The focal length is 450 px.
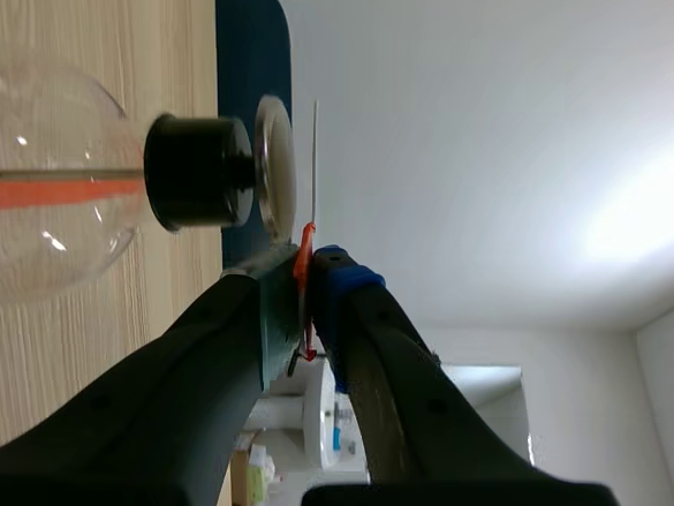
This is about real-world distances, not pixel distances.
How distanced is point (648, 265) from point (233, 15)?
2038 millimetres

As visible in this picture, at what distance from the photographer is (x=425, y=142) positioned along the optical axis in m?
1.353

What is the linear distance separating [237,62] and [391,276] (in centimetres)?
164.3

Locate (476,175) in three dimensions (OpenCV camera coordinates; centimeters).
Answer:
(46.0, -25.5, 146.9)

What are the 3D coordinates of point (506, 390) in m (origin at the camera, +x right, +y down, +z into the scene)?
(1.021, 0.826, 2.676)

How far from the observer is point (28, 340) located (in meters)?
0.247

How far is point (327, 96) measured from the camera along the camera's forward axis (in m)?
1.230

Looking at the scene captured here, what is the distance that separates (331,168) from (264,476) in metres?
1.443

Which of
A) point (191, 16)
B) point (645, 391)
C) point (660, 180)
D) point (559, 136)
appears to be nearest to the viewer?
point (191, 16)

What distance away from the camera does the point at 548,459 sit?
236.7 centimetres

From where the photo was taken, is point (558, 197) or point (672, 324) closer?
point (558, 197)

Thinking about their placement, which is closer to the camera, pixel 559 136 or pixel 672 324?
pixel 559 136

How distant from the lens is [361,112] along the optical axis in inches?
50.05

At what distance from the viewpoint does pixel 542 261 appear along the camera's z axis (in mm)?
1913

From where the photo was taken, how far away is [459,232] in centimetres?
175.9

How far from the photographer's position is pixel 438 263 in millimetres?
1987

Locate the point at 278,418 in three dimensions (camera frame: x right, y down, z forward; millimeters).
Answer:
(-306, 868, 2365)

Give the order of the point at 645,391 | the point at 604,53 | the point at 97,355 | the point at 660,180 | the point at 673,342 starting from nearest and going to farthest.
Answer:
the point at 97,355 < the point at 604,53 < the point at 660,180 < the point at 673,342 < the point at 645,391

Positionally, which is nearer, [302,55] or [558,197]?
[302,55]

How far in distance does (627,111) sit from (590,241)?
2.266 ft

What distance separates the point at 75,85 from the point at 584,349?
9.463 feet

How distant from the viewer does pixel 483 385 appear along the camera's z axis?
8.763 ft

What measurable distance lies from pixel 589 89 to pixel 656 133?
29.2 cm
